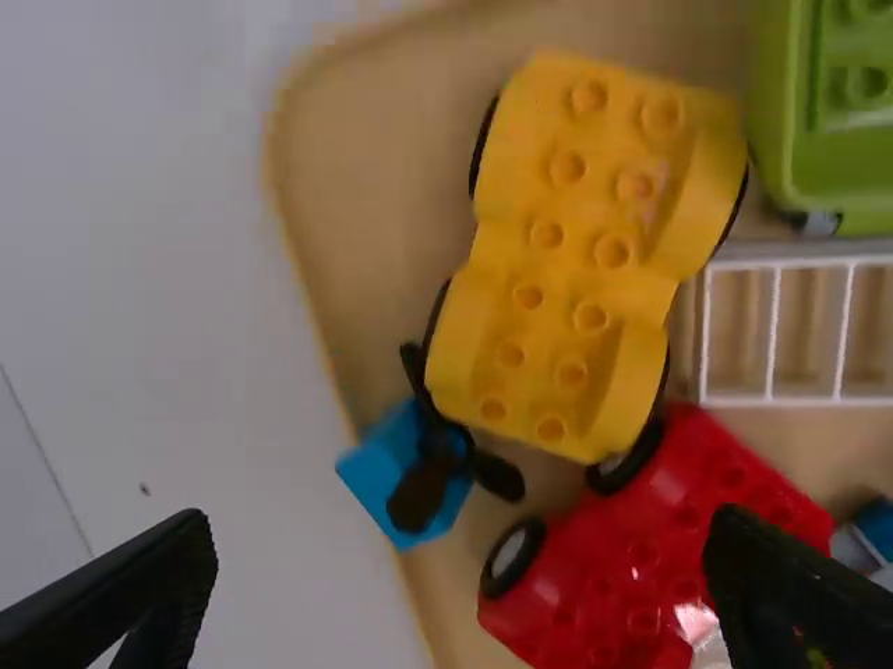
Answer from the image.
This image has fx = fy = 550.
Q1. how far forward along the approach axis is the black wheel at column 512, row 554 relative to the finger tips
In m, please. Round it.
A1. 0.05 m more.

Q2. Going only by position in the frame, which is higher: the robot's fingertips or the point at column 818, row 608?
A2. The robot's fingertips are higher in the frame.

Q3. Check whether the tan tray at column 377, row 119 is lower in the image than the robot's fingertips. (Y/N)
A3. N.

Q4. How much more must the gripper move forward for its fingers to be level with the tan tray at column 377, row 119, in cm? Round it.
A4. 10 cm ahead.

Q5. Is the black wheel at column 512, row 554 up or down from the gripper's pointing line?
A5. It's down in the gripper's frame.

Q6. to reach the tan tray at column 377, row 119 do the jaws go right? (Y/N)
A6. N

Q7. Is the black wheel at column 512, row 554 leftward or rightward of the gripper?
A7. Right, judging by the image.

